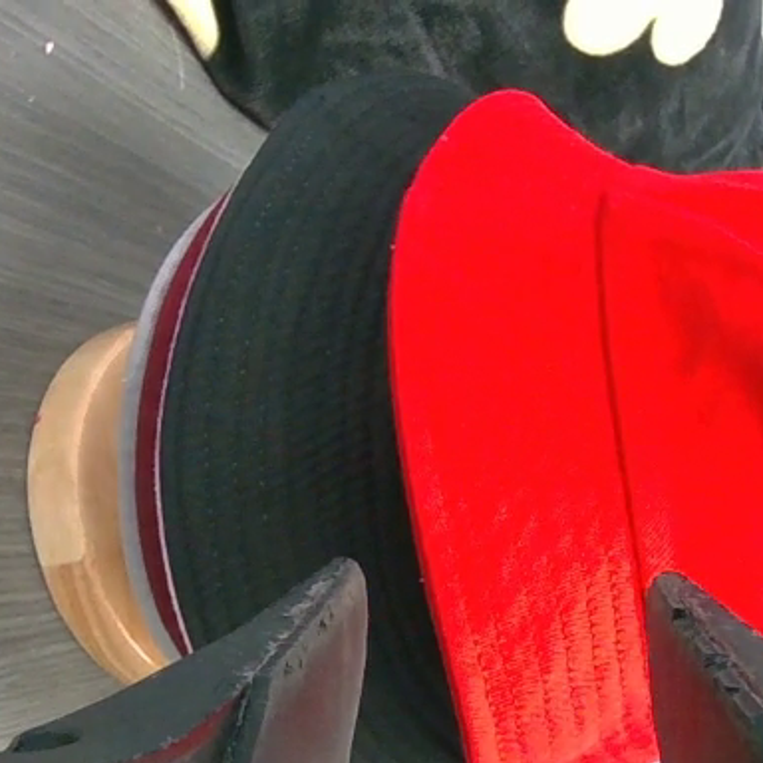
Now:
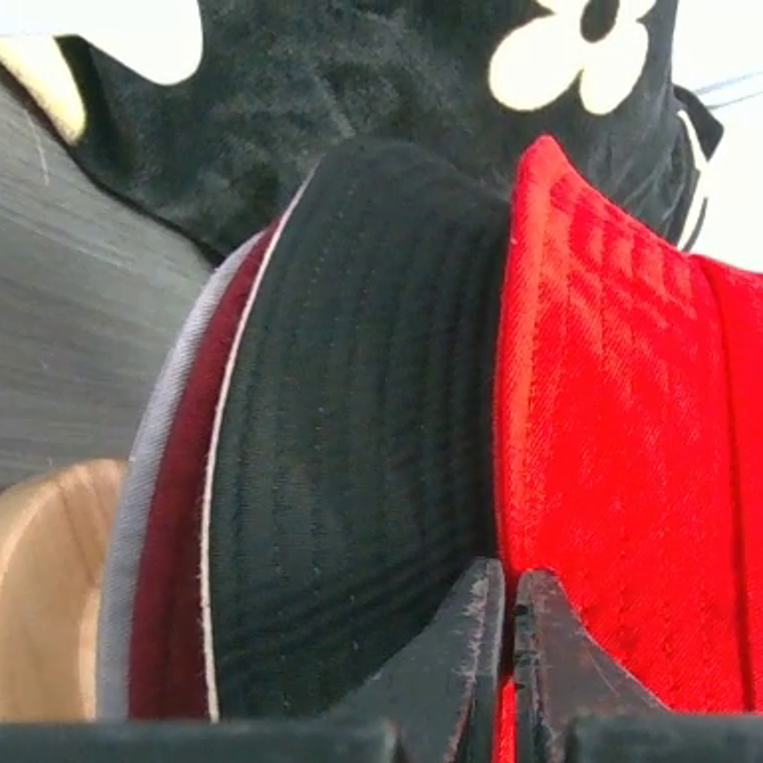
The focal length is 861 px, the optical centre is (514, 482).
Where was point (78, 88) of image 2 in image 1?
[214, 11]
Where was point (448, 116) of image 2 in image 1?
[524, 55]
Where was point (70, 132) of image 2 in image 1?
[205, 48]
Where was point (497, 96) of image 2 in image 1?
[571, 40]
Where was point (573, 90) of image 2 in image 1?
[644, 39]
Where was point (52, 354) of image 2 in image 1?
[167, 223]
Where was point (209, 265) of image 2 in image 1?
hidden
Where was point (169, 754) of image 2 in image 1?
on the gripper
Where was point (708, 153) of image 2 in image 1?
out of view
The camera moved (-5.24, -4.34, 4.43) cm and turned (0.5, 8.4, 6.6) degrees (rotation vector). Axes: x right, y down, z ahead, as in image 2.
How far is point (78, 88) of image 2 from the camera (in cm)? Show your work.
Same point in image 1: (214, 11)
Lens distortion: small
Corrected for the turn = (214, 11) rotated by (-0.5, -8.4, -6.6) degrees = (9, 36)
Disparity in x = 9 − 78 = -69 px
Pixels from centre = 9 − 514 = -505 px
Depth = (focal length × move right − pixels from centre × move ahead) / disparity = (861 × (-5.24) − (-505) × 4.43) / (-69) = (-4511.64 − (-2237.15)) / (-69) = -2274.49 / (-69) = 33.0 cm
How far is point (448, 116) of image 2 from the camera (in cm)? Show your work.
Same point in image 1: (524, 55)
Lens distortion: small
Corrected for the turn = (524, 55) rotated by (-0.5, -8.4, -6.6) degrees = (348, 68)
Disparity in x = 348 − 448 = -100 px
Pixels from centre = 348 − 514 = -166 px
Depth = (focal length × move right − pixels from centre × move ahead) / disparity = (861 × (-5.24) − (-166) × 4.43) / (-100) = (-4511.64 − (-735.38)) / (-100) = -3776.26 / (-100) = 37.8 cm
